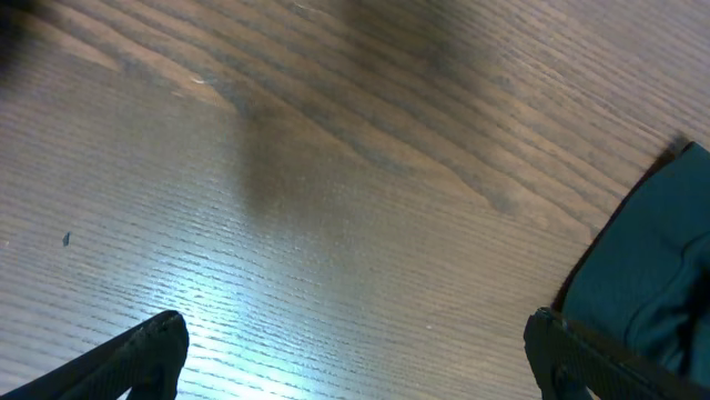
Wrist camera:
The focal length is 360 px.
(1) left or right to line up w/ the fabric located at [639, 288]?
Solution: right
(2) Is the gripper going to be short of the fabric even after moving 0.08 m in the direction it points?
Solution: yes
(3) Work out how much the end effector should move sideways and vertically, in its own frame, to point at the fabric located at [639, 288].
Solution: 0.198 m to the right and 0.092 m down
